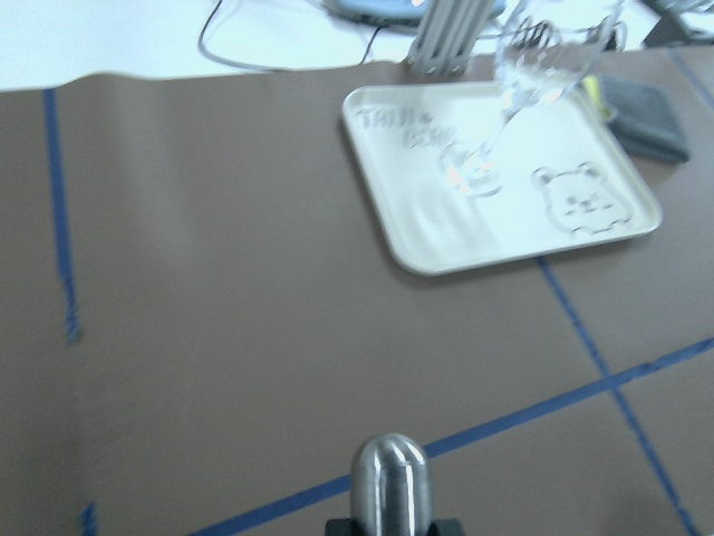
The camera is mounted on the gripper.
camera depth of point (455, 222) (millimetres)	493
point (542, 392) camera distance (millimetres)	423
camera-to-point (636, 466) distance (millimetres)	409
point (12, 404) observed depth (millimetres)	332
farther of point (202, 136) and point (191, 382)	point (202, 136)
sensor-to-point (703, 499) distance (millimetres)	408
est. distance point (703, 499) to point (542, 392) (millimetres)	149
